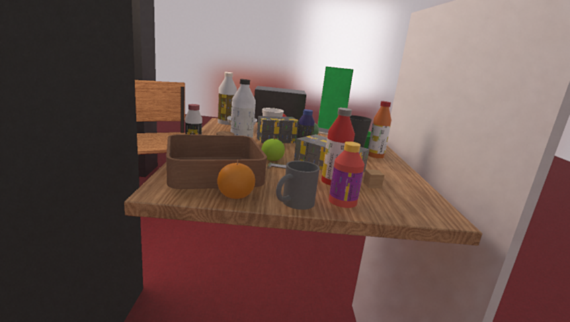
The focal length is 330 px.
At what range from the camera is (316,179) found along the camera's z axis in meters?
0.637

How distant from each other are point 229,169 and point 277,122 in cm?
44.9

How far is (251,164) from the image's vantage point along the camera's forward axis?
2.293 feet

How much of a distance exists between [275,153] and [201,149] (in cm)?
19.2

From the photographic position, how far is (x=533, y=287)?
193.4cm

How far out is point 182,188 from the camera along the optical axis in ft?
2.204

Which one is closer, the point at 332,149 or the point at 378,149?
the point at 332,149

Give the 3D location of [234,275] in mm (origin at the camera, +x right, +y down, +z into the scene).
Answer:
(-269, 608, 1770)

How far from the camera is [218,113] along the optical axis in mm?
1247

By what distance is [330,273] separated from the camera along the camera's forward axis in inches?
73.57

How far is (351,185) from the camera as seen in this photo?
2.138 feet

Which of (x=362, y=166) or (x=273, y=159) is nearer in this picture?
(x=362, y=166)

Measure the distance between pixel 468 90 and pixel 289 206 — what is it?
1.746ft

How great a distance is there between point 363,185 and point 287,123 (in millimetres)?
367

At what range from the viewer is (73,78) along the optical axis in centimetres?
91.4

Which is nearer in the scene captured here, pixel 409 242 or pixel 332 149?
pixel 332 149

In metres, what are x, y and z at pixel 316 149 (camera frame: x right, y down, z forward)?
(0.081, -0.031, 0.865)

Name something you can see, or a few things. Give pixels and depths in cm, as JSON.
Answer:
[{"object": "bin", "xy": [210, 149], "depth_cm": 86.3}, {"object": "bottle", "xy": [193, 120], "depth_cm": 90.8}]
